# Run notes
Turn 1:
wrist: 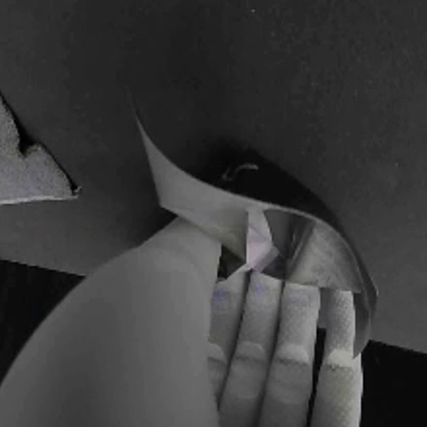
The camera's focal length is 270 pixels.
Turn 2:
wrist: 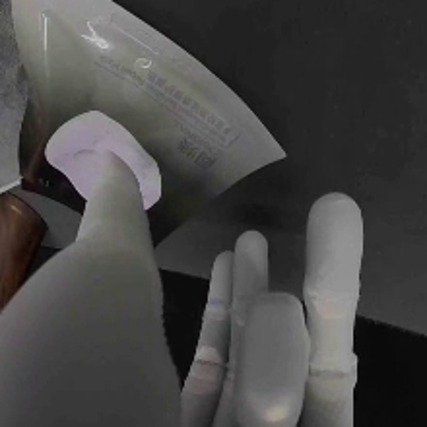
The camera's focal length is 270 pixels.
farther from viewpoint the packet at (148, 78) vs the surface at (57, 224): the surface at (57, 224)
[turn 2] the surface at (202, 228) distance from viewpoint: 200mm
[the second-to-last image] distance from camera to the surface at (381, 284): 158mm
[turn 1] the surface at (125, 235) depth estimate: 189mm
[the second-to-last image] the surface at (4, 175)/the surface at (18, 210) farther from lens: the surface at (18, 210)
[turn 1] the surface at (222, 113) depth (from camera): 99mm
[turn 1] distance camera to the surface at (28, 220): 199mm
